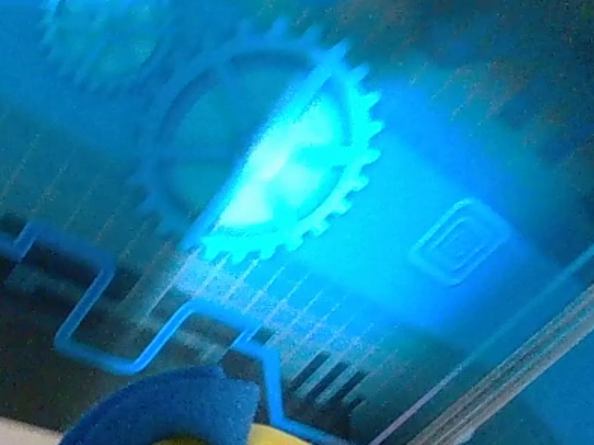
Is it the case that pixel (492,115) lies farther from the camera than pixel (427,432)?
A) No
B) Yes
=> A)
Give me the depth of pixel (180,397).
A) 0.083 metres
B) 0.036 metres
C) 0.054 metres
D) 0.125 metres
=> A)
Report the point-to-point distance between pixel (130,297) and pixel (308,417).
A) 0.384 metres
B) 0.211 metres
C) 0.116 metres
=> A)
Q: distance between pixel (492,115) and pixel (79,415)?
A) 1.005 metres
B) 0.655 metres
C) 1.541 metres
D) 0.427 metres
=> B)
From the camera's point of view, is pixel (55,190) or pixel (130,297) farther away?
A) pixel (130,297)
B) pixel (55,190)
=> A)
